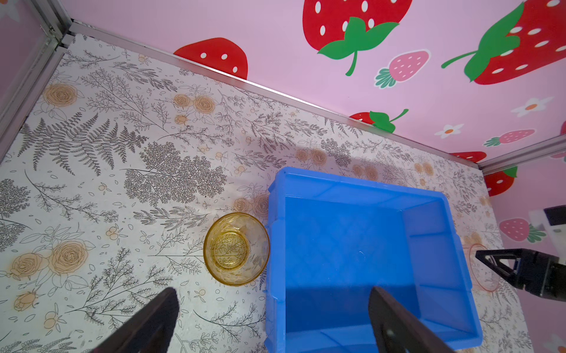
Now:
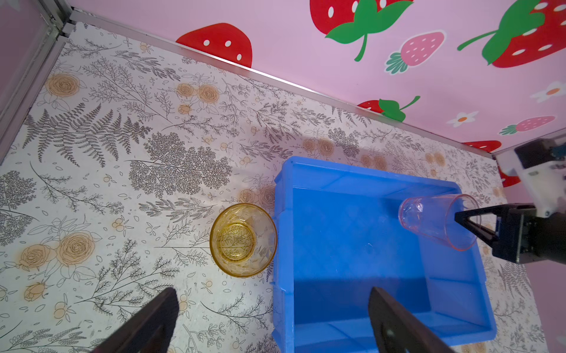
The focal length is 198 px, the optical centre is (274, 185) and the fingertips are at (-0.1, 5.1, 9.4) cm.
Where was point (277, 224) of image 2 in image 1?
[269, 233]
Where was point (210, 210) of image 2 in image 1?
[204, 218]
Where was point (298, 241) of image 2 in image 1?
[291, 249]
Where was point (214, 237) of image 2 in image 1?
[208, 245]
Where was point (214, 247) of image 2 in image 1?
[207, 255]
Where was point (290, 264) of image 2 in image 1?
[282, 272]
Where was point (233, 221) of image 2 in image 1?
[226, 230]
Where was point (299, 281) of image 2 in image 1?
[292, 289]
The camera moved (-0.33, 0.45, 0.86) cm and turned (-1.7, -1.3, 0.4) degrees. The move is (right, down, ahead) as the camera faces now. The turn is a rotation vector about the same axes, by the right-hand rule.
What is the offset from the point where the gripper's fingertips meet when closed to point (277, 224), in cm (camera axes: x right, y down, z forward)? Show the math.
Match in image 1: (269, 233)
Lens distortion: small
With the camera's turn undone = (269, 233) rotated by (1.7, 1.3, -0.4) degrees = (274, 227)
Parallax in x = 274 - 277 = -3 px, too small to triangulate
Depth by eye ≈ 29.1 cm
Right of the camera ≈ 0.3 cm
Down from the camera ≈ 5.4 cm
Offset = (right, down, depth) - fingertips = (0.3, 5.4, 29.1) - (-0.1, 5.1, 9.4) = (0.4, 0.3, 19.7) cm
Between the fingers? no
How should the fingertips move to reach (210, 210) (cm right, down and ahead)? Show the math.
Match in image 1: (204, 218)
Lens distortion: small
With the camera's turn undone = (204, 218) rotated by (1.7, 1.3, -0.4) degrees = (210, 212)
Parallax in y = 212 - 210 = 2 px, too small to triangulate
Depth by eye ≈ 32.8 cm
Right of the camera ≈ -10.6 cm
Down from the camera ≈ 3.9 cm
Offset = (right, down, depth) - fingertips = (-10.6, 3.9, 32.8) - (-0.1, 5.1, 9.4) = (-10.5, -1.2, 23.4) cm
Between the fingers? no
